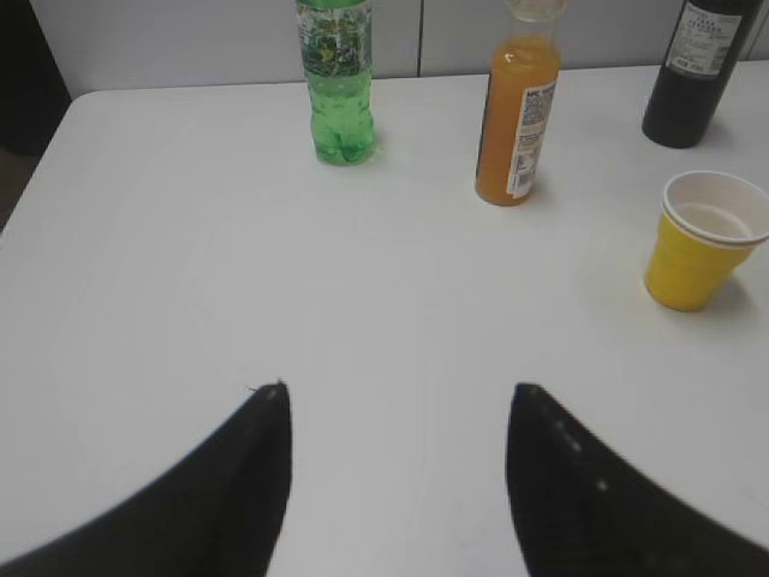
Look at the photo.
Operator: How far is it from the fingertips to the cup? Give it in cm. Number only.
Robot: 37.3
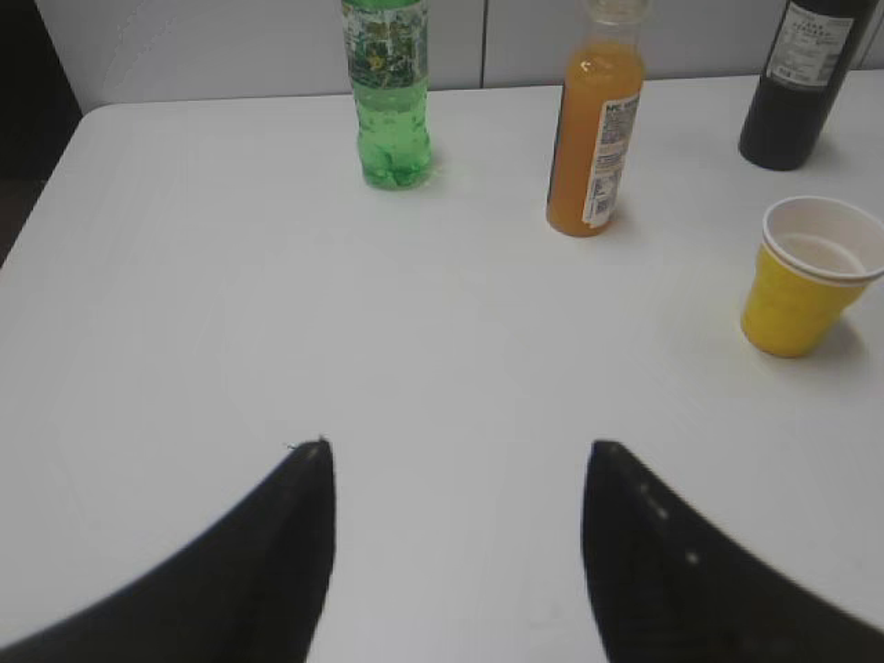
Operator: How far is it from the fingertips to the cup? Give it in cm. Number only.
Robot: 37.3
